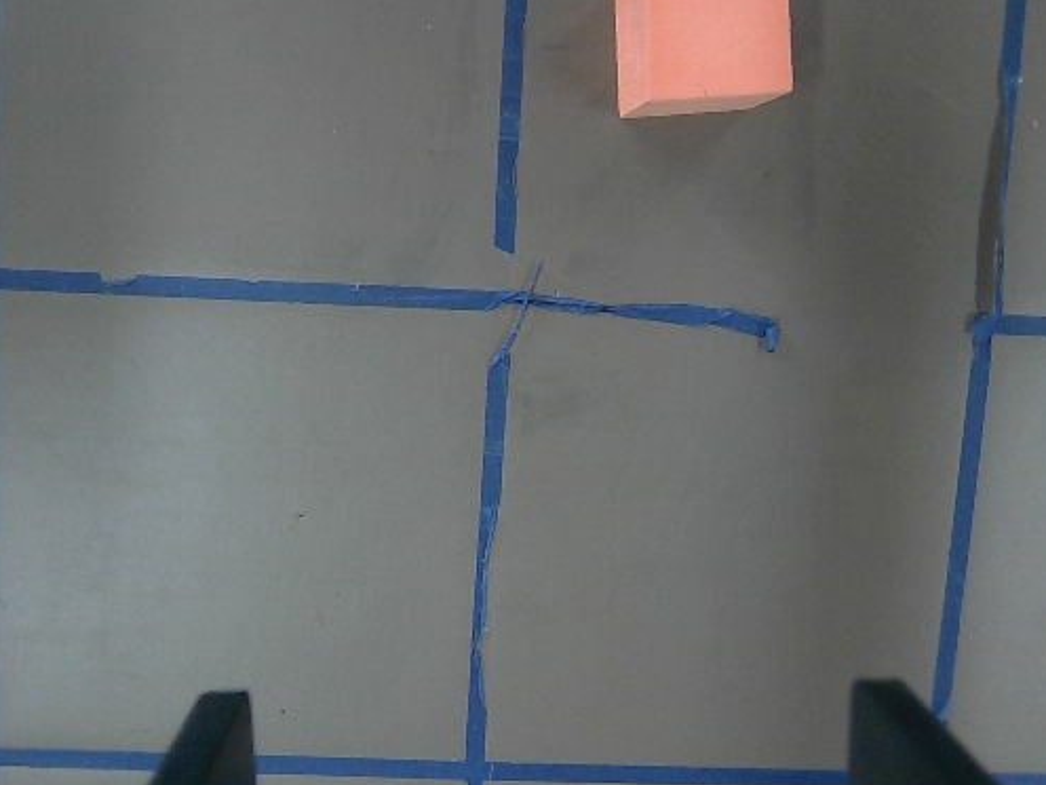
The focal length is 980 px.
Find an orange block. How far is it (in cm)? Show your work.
Position in the image: (705, 9)
Endpoints: (616, 32), (789, 26)
Size in pixels = √((789 - 616)² + (32 - 26)²) = 173 px
Actual size ≈ 7.6 cm
Depth = focal length × actual size / size in pixels = 980 × 7.6 / 173 = 43.1 cm
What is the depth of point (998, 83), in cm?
46.3
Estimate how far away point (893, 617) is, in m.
0.49
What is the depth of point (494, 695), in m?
0.49
